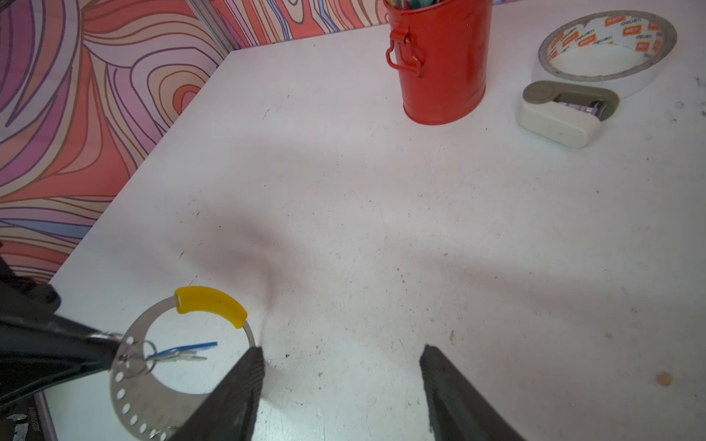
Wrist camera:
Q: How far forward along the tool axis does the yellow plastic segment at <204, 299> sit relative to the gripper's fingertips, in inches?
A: In the pointing direction, the distance still to close between the jaws and the yellow plastic segment at <204, 299> is 3.2 inches.
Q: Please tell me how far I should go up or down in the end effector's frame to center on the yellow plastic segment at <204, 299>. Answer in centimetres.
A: The gripper's vertical error to the yellow plastic segment at <204, 299>, expressed in its own frame, is 4.8 centimetres down.
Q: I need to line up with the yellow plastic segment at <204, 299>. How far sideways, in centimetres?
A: The left/right displacement of the yellow plastic segment at <204, 299> relative to the tool tip is 10.0 centimetres to the left.
